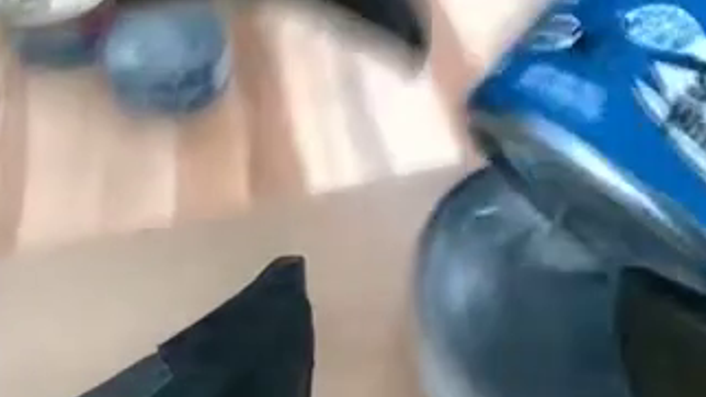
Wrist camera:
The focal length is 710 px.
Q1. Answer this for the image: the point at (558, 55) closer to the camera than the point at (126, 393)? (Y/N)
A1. N

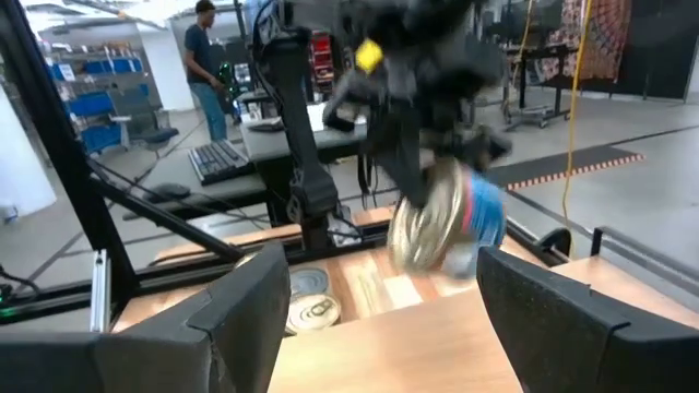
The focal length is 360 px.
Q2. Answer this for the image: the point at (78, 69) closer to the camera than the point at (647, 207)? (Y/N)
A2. N

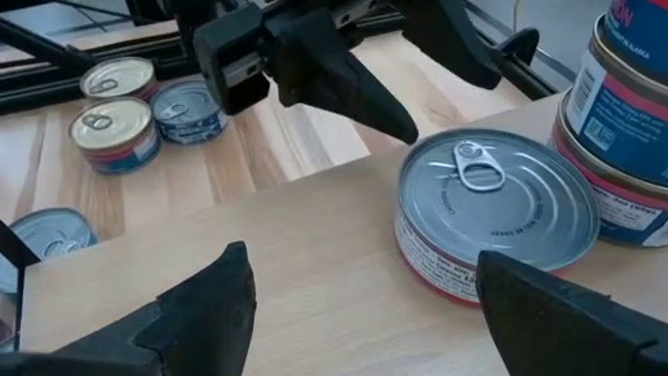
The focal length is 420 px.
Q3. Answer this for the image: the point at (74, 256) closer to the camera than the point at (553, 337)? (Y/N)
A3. N

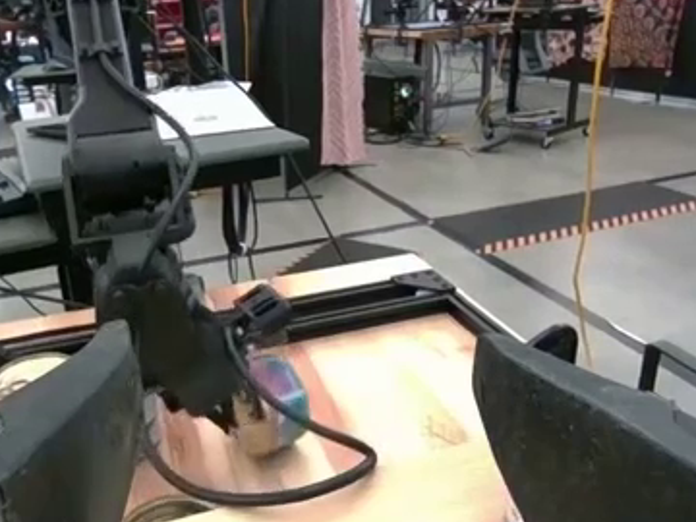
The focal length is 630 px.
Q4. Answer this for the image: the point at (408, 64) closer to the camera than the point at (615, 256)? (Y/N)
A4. N

